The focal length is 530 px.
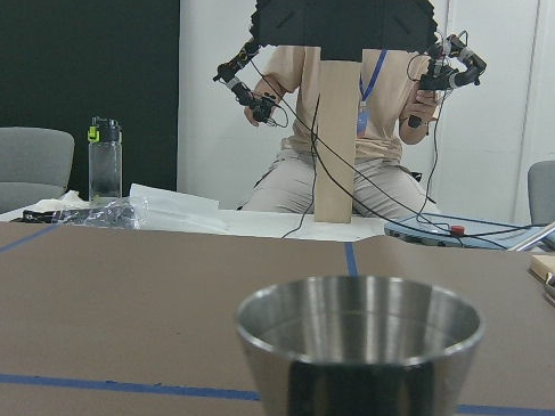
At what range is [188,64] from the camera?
2545 mm

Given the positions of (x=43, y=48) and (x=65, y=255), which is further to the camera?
(x=43, y=48)

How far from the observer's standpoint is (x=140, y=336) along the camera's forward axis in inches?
16.15

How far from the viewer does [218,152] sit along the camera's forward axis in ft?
8.567

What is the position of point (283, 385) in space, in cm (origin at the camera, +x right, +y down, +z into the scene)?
(0.2, 7.4, 22.2)

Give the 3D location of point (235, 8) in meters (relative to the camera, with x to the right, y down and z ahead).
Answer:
(-0.197, -0.936, 2.492)

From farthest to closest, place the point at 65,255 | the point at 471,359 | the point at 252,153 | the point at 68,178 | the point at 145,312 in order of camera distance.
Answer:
1. the point at 252,153
2. the point at 68,178
3. the point at 65,255
4. the point at 145,312
5. the point at 471,359

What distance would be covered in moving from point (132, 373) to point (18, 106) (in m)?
2.469

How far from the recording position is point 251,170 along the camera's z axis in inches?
103.18

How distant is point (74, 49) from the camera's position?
244.5cm

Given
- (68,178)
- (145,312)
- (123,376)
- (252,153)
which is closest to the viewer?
(123,376)

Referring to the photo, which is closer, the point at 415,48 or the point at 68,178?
the point at 415,48

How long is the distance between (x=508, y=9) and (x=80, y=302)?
2.531 meters

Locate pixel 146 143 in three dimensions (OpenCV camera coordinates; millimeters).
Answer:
(-608, -303, 2503)

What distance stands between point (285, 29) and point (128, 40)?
4.619ft

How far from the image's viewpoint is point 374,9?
1.219 m

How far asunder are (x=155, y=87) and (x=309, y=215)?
137.7cm

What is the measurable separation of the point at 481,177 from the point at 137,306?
2400mm

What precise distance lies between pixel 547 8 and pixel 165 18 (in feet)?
5.818

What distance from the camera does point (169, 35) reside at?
242.7 cm

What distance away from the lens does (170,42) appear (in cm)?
243.2

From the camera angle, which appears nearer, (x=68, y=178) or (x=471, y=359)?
(x=471, y=359)

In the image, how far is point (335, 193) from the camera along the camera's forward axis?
130.0cm
